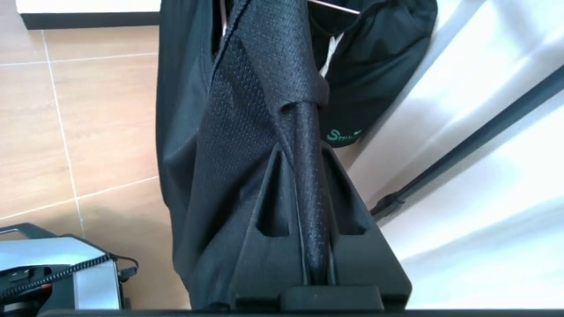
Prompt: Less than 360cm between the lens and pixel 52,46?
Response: yep

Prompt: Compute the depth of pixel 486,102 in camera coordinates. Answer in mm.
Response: It's 558mm away.

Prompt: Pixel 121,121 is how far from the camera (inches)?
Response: It's about 53.3in away.

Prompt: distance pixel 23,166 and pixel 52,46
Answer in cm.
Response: It comes to 73.2cm.

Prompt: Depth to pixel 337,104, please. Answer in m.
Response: Looks like 0.684m.

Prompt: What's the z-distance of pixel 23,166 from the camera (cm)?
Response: It's about 111.5cm away.

